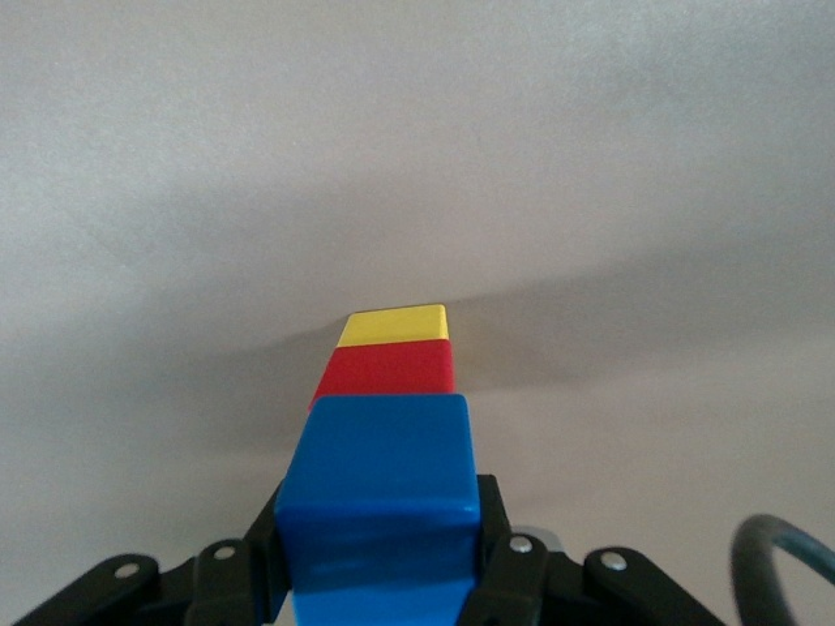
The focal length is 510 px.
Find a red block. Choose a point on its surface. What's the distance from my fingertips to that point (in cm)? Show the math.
Where the fingertips would meet: at (387, 498), depth: about 16.4 cm
Red block: at (410, 365), depth: about 19.3 cm
Ahead = object depth - fingertip depth = 19.3 - 16.4 = 2.9 cm
Right of the fingertips: about 0.7 cm
Down from the fingertips: about -4.0 cm
Total distance = sqrt(ahead^2 + right^2 + down^2) = sqrt(2.9^2 + 0.7^2 + (-4.0)^2) = 5.0 cm
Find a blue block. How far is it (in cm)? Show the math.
Location: (379, 514)
Opposite edges: (275, 509), (479, 509)
Size in the image = 479 - 275 = 204 px
Physical size: about 4.8 cm
Depth = focal length * physical size / size in the image = 510 * 4.8 / 204 = 12.0 cm
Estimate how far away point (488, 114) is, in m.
0.221
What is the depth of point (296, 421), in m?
0.285
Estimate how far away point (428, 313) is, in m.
0.244
